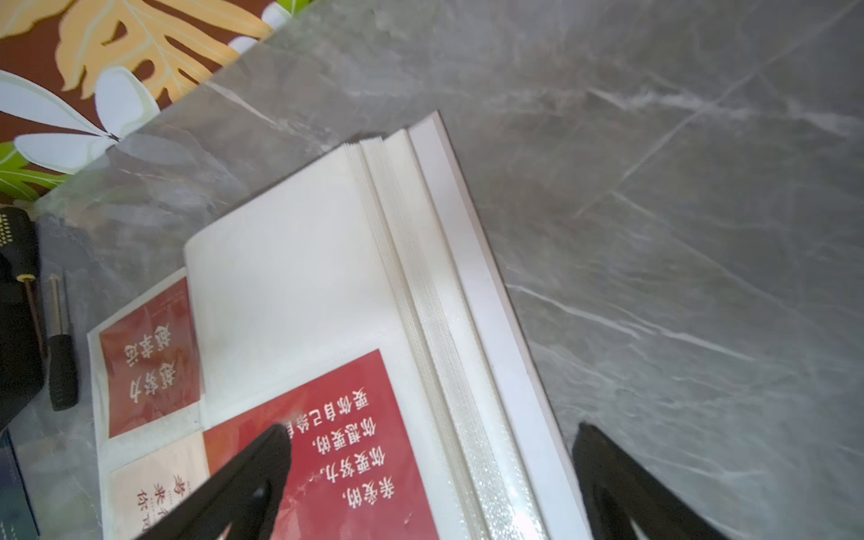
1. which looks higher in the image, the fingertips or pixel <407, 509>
The fingertips
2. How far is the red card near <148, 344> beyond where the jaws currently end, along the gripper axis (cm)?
14.5 cm
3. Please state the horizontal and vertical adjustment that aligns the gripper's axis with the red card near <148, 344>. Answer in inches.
Left by 9.8 in / down by 3.4 in
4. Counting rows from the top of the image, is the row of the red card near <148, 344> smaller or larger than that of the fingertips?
Smaller
